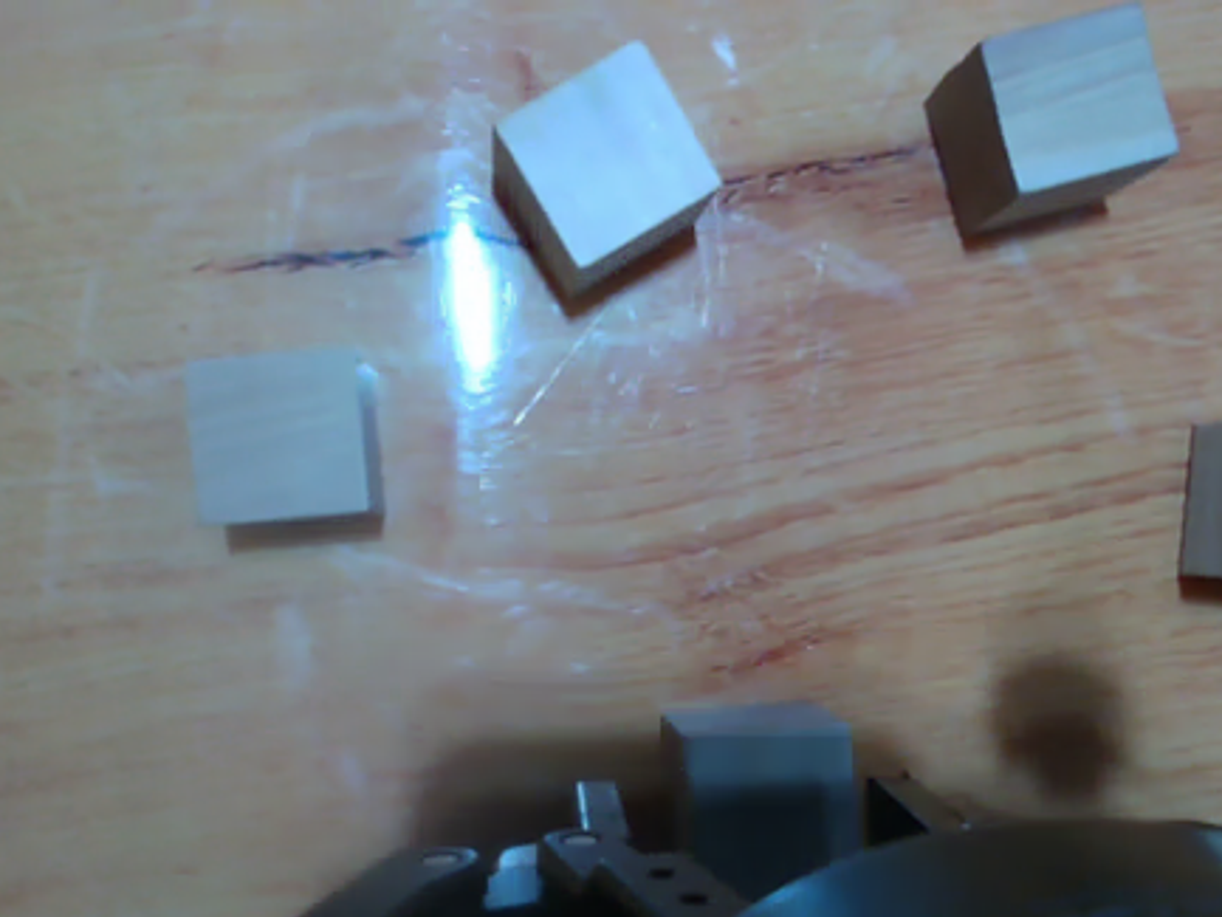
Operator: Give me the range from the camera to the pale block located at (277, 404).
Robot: Approximately 22.0 centimeters
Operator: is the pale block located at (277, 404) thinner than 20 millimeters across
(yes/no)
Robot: No
